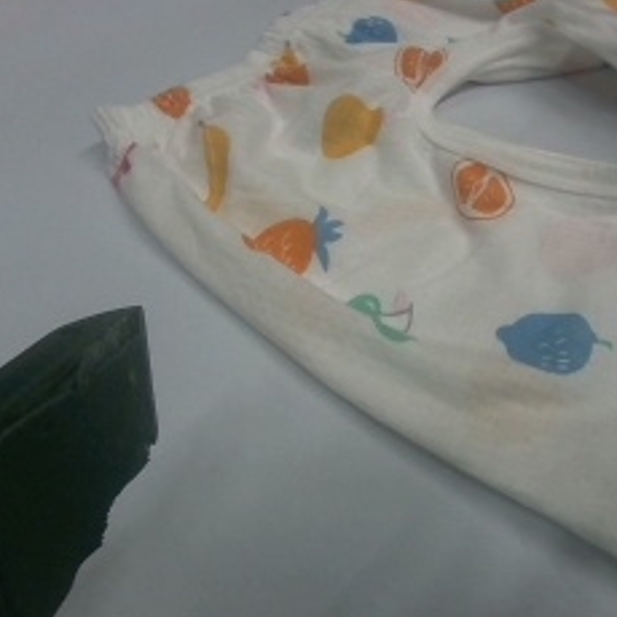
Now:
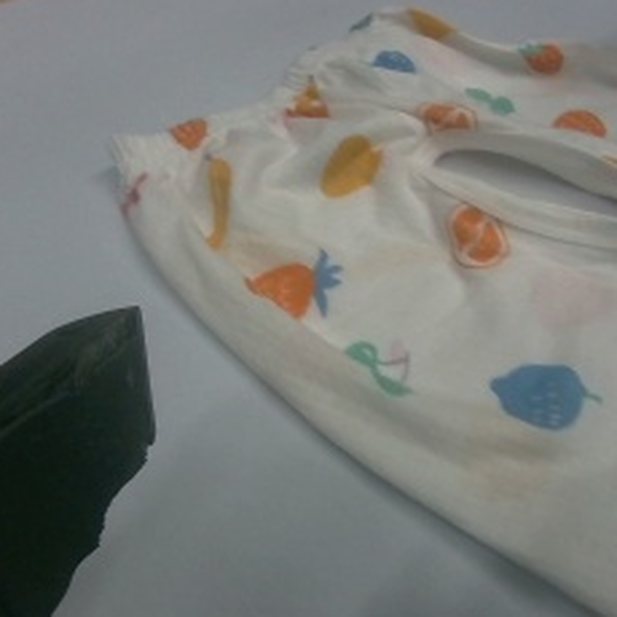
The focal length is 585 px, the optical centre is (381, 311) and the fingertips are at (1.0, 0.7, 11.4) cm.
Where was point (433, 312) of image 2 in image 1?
[437, 264]
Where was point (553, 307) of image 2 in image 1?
[562, 256]
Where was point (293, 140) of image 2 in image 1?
[280, 105]
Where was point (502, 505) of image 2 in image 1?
[509, 448]
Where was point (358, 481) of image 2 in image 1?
[360, 428]
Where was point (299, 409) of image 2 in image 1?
[300, 359]
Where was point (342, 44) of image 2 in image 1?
[314, 9]
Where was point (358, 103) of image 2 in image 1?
[340, 66]
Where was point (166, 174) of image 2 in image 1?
[156, 142]
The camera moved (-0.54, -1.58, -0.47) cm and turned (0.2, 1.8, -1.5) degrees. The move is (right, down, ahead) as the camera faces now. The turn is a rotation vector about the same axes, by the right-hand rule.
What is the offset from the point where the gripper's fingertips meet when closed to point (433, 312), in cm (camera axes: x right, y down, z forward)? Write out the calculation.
In image 1: (437, 264)
Lens distortion: small
Corrected for the turn = (437, 264) rotated by (-0.2, -1.8, 1.5) degrees = (420, 267)
Disparity in y = 267 - 312 = -45 px
Pixels from centre = 267 - 311 = -44 px
Depth = (focal length × move down - pixels from centre × move ahead) / disparity = (585 × (-1.58) - (-44) × (-0.47)) / (-45) = (-924.3 - 20.68) / (-45) = -944.98 / (-45) = 21.0 cm
Right of the camera = (x - centre x) × depth / focal length = (433 - 381) × 21.0 / 585 = 1.9 cm
Down from the camera = (y - centre y) × depth / focal length = (312 - 311) × 21.0 / 585 = 0.0 cm
From the fingertips = (right, down, depth) - fingertips = (1.9, 0.0, 21.0) - (1.0, 0.7, 11.4) = (0.9, -0.7, 9.6) cm
Would closing now pinch that exact spot? no
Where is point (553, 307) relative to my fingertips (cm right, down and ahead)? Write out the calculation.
In image 1: (562, 256)
Lens distortion: small
Corrected for the turn = (562, 256) rotated by (-0.2, -1.8, 1.5) degrees = (543, 263)
Disparity in y = 263 - 307 = -44 px
Pixels from centre = 263 - 311 = -48 px
Depth = (focal length × move down - pixels from centre × move ahead) / disparity = (585 × (-1.58) - (-48) × (-0.47)) / (-44) = (-924.3 - 22.56) / (-44) = -946.86 / (-44) = 21.5 cm
Right of the camera = (x - centre x) × depth / focal length = (553 - 381) × 21.5 / 585 = 6.3 cm
Down from the camera = (y - centre y) × depth / focal length = (307 - 311) × 21.5 / 585 = -0.1 cm
From the fingertips = (right, down, depth) - fingertips = (6.3, -0.1, 21.5) - (1.0, 0.7, 11.4) = (5.3, -0.8, 10.1) cm
Would closing now pinch that exact spot? no
